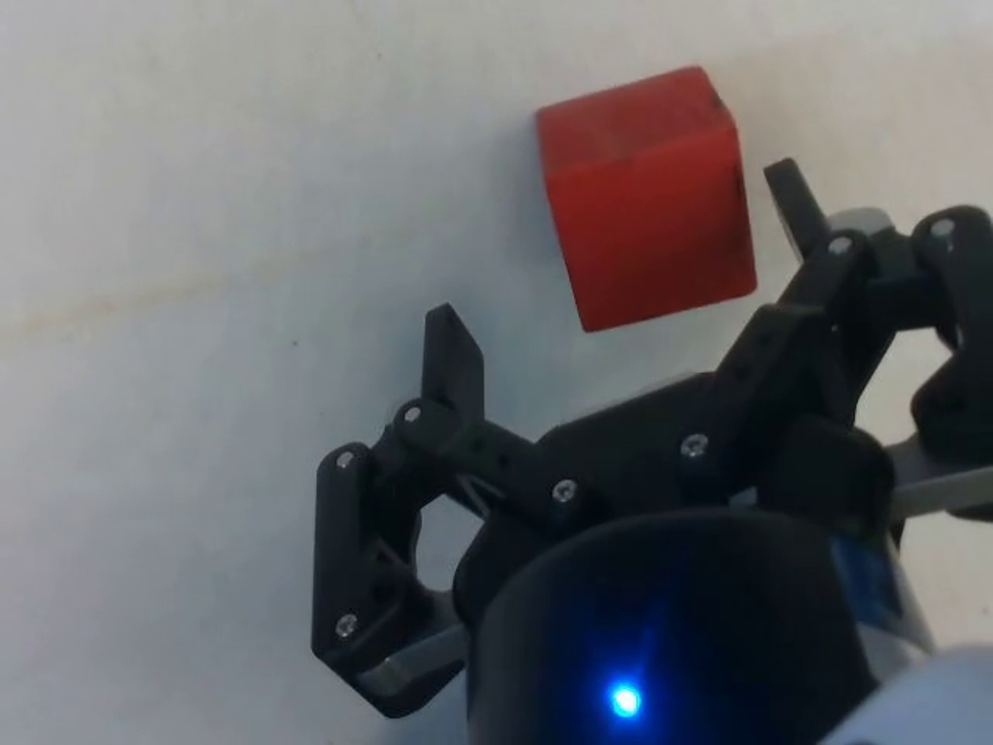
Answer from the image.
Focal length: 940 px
teleop here, will the cube seen at (x=647, y=194) fit between the pads at 10 cm open?
=> Yes.
